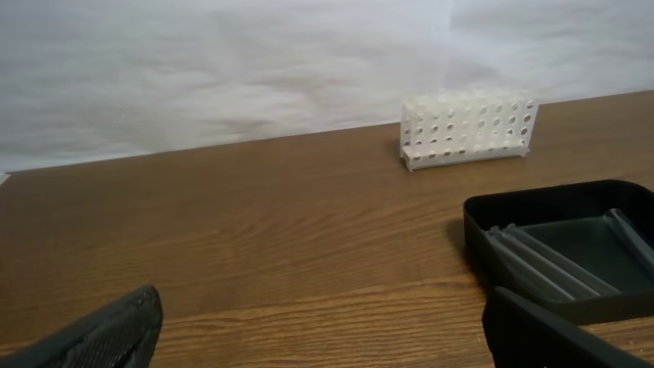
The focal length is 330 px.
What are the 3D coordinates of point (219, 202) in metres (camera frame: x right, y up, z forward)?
(-0.140, -0.025, 0.454)

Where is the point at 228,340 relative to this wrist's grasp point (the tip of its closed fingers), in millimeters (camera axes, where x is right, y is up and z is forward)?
(-77, -93, 175)

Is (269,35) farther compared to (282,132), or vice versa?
(282,132)

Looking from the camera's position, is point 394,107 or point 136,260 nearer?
point 136,260

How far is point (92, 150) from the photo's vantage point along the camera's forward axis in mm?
619

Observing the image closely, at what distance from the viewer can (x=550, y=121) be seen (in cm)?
57.5

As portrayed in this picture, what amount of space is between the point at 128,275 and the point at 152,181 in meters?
0.213

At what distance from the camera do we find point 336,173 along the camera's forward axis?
0.492m

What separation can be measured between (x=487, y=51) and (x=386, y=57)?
18.4cm

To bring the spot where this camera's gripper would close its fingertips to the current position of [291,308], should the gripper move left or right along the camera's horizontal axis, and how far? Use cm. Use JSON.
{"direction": "left", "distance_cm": 2.6}

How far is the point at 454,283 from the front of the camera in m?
0.298

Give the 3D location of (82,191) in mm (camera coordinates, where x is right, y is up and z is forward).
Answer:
(-381, -11, 523)

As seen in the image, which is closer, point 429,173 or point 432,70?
point 429,173

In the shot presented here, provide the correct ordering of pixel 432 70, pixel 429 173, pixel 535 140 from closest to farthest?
pixel 429 173, pixel 535 140, pixel 432 70

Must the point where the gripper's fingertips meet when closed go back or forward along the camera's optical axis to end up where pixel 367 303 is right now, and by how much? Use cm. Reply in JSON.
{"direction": "forward", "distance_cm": 19.3}

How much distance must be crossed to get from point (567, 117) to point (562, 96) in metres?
0.086

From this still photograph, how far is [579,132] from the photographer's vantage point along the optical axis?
1.742ft

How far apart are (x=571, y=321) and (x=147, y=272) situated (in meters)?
0.389

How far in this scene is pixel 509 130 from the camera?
46.0 cm

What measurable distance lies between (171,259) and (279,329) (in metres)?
0.164

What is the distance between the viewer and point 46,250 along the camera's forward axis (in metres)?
0.403

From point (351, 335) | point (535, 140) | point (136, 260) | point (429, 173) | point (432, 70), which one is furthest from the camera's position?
point (432, 70)

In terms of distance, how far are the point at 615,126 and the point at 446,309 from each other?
0.499 meters

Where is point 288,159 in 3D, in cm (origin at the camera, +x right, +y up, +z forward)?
(-5.3, 4.1, 54.4)

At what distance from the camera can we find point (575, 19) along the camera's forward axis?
1.873 feet

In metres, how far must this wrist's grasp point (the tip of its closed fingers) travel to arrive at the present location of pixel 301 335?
0.194

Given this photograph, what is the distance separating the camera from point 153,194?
0.491 m
